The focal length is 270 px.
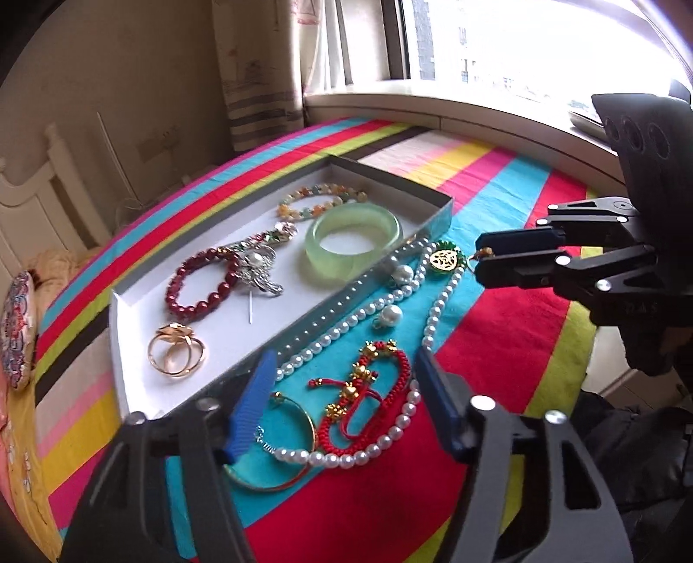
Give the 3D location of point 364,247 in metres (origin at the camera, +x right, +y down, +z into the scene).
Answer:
(0.015, -0.031, 0.219)

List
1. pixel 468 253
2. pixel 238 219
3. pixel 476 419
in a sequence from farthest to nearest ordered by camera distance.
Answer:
pixel 238 219 > pixel 468 253 > pixel 476 419

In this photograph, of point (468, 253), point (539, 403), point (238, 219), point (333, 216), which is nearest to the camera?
point (539, 403)

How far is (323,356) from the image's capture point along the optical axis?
16.1cm

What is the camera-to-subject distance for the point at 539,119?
298 millimetres

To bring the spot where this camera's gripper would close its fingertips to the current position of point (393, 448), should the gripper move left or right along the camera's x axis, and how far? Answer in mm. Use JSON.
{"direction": "right", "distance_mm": 25}

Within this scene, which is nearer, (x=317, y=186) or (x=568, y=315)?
(x=568, y=315)

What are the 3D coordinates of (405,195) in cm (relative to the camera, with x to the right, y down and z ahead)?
(5.8, -8.7, 24.4)

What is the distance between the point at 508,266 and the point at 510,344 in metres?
0.06

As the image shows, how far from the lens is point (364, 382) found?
0.14 meters

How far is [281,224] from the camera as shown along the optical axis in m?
0.23

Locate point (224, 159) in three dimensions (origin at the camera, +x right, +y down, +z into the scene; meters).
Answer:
(-0.537, -0.558, 1.001)

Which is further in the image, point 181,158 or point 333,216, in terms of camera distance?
point 181,158

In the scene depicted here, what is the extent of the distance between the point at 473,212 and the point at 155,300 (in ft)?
1.07

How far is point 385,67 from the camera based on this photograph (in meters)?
0.73

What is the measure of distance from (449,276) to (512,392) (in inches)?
3.82

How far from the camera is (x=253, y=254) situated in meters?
0.20

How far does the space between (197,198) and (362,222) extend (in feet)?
0.96

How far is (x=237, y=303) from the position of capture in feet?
0.64

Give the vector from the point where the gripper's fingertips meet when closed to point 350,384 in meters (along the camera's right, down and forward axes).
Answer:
(0.003, 0.020, 0.012)

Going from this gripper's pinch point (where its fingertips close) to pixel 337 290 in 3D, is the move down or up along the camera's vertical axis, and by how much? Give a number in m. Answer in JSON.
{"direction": "up", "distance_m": 0.032}

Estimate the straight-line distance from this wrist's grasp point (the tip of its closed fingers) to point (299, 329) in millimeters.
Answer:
34

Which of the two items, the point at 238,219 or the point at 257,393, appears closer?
the point at 257,393

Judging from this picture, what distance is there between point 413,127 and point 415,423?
20.32 inches

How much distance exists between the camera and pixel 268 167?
389mm

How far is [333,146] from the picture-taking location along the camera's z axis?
0.41 m

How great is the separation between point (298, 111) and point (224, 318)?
0.65 m
